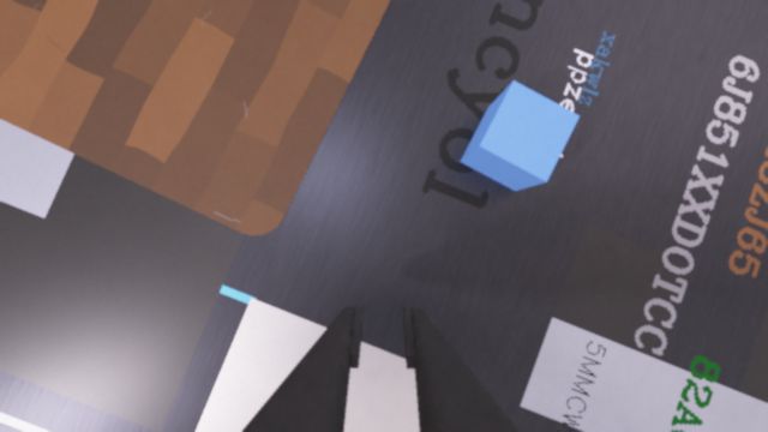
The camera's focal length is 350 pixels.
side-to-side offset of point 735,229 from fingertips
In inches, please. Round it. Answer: Right by 5 in
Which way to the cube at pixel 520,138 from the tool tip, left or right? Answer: Right
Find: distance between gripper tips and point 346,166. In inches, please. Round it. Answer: 2 in
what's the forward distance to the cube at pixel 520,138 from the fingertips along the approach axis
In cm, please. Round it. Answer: 2 cm
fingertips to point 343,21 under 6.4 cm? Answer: No
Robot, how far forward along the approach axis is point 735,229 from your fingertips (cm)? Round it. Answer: 3 cm
